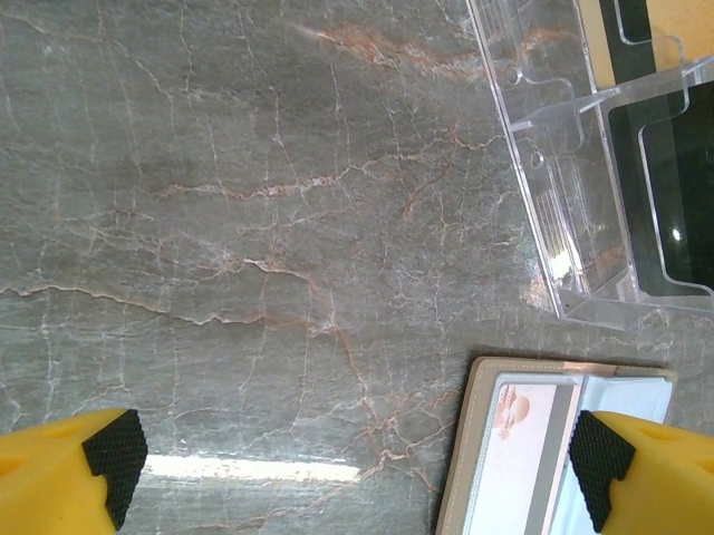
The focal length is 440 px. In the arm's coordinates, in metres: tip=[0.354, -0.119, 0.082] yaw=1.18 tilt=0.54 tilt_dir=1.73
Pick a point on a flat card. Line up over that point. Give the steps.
Flat card: pixel (524, 447)
Spot straight below the gripper: (268, 336)
Offset right in the image ≈ 0.120 m
Offset up in the image ≈ -0.073 m
Image right, in the arm's axes = (cos(yaw), sin(yaw)) = (cos(1.18), sin(1.18)) = (0.381, 0.925)
Image up, in the arm's axes = (-sin(yaw), cos(yaw)) = (-0.925, 0.381)
Move = offset right × image right + offset up × image up = 0.120 × (0.381, 0.925) + (-0.073) × (-0.925, 0.381) = (0.113, 0.083) m
Target = tip + move = (0.354, -0.119) + (0.113, 0.083) = (0.467, -0.036) m
Length of the move = √(0.113² + 0.083²) = 0.140 m
Already lined up (within 0.02 m)? 0.140 ≥ 0.02, so no
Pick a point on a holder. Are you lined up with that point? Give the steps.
Holder: pixel (570, 167)
Spot straight below the gripper: (268, 336)
Offset right in the image ≈ 0.145 m
Offset up in the image ≈ 0.060 m
Image right, in the arm's axes = (cos(yaw), sin(yaw)) = (cos(1.18), sin(1.18)) = (0.381, 0.925)
Image up, in the arm's axes = (-sin(yaw), cos(yaw)) = (-0.925, 0.381)
Move = offset right × image right + offset up × image up = 0.145 × (0.381, 0.925) + 0.060 × (-0.925, 0.381) = (0.000, 0.157) m
Target = tip + move = (0.354, -0.119) + (0.000, 0.157) = (0.354, 0.038) m
Length of the move = √(0.000² + 0.157²) = 0.157 m
Lined up (within 0.02 m)? 0.157 ≥ 0.02, so no
